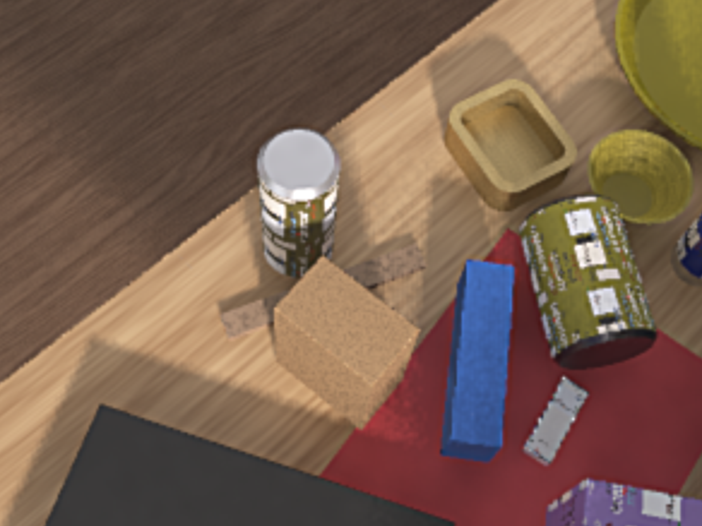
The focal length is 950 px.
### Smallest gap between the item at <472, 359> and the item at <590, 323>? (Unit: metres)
around 0.015 m

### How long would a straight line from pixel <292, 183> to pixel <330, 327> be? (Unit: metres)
around 0.094 m

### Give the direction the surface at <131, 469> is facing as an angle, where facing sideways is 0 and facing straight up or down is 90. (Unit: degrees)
around 90 deg

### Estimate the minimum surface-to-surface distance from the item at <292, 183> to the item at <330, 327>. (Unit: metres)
around 0.031 m

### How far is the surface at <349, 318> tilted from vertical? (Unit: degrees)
around 90 deg

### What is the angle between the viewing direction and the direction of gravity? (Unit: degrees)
around 24 deg

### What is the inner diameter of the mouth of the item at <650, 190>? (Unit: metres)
around 0.077 m

